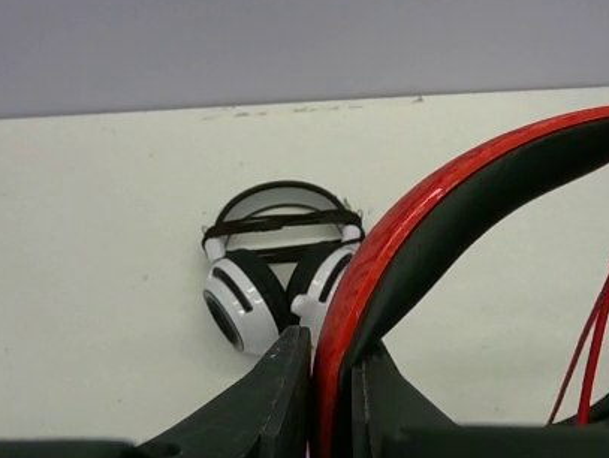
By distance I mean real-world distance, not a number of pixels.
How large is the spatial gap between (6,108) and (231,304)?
1.380ft

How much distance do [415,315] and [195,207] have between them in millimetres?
270

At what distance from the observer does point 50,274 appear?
61.6cm

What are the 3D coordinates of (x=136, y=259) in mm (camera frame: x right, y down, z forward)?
(-174, 33, 627)

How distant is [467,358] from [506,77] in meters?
0.40

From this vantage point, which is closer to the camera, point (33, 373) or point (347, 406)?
point (347, 406)

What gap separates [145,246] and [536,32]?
532 mm

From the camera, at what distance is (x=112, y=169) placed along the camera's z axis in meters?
0.70

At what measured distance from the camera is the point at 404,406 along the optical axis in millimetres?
88

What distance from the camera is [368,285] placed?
11.7cm

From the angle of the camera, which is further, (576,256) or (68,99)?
(68,99)

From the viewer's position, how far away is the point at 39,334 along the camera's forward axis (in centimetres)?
57.7

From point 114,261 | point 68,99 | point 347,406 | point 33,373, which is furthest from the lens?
point 68,99

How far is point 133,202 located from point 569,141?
591 mm

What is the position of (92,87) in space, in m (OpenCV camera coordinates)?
(-0.247, -0.164, 0.719)

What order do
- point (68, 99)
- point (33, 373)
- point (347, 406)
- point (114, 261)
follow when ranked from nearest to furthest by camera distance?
point (347, 406)
point (33, 373)
point (114, 261)
point (68, 99)

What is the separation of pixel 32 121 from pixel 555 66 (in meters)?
0.67

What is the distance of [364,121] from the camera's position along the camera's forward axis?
0.75m

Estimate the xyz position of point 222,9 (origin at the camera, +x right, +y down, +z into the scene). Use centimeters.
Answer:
(-8.7, -23.4, 65.5)

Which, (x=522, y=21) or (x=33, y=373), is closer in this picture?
(x=33, y=373)

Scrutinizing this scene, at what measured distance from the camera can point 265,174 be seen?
69.7cm

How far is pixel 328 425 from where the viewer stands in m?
0.11

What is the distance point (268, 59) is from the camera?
0.71 m
